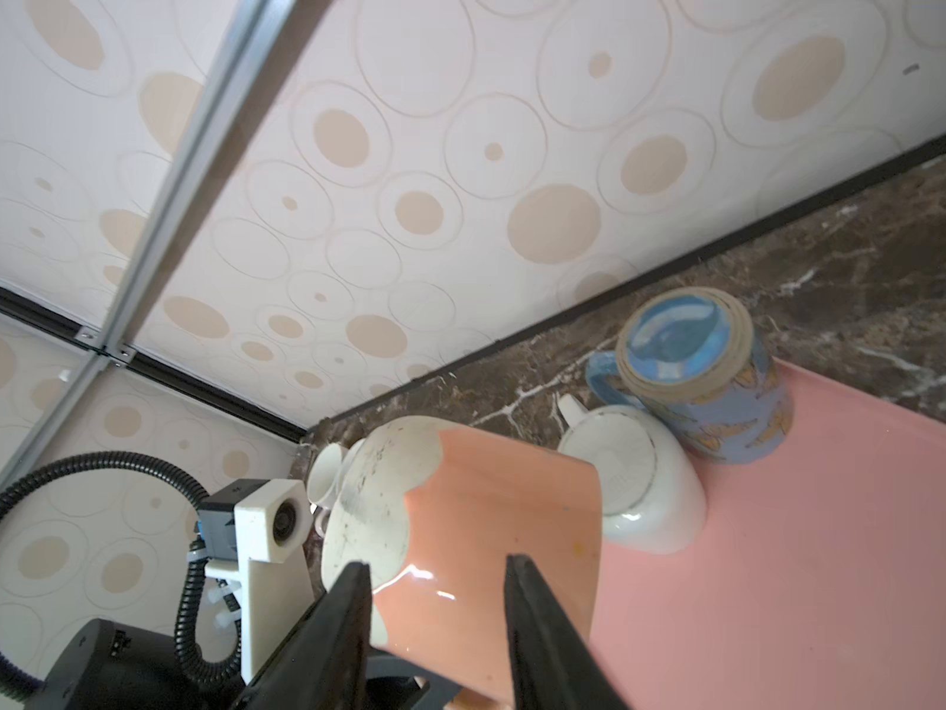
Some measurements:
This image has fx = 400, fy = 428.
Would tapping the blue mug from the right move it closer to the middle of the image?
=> yes
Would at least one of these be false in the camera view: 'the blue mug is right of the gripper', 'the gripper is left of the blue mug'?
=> no
